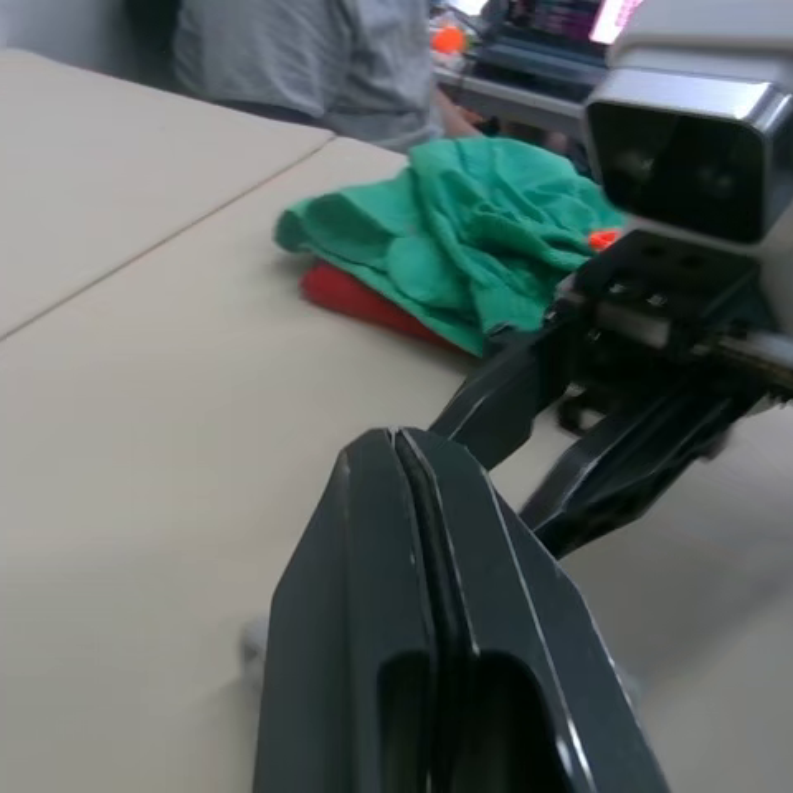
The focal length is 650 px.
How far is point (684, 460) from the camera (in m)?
0.150
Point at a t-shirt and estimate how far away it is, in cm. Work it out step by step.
Pixel: (347, 65)
Edges: (179, 75), (432, 75)
Size in the image = 432 - 179 = 253 px
Physical size ≈ 33.8 cm
Depth = focal length · physical size / size in the image = 650 · 33.8 / 253 = 86.8 cm
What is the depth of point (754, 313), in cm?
16.4
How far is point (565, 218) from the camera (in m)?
0.359
